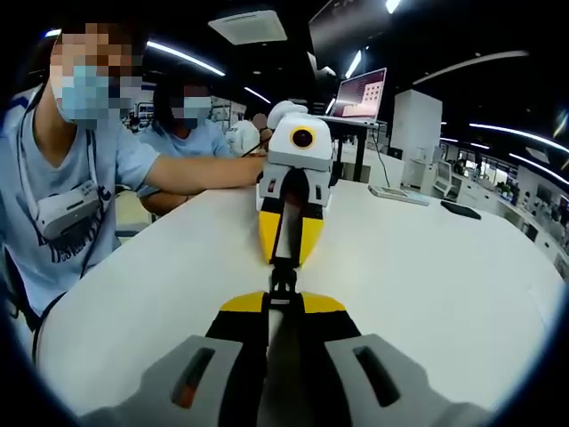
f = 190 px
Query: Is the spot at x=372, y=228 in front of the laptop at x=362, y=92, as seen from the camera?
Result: yep
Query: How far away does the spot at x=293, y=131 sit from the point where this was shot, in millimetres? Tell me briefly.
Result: Depth: 185 mm.
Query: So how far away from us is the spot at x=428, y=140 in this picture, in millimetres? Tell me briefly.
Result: Depth: 3257 mm.
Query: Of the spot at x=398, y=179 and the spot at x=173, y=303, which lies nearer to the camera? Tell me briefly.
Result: Going with the spot at x=173, y=303.
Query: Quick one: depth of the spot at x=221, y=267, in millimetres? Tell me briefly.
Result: The spot at x=221, y=267 sits about 153 mm away.
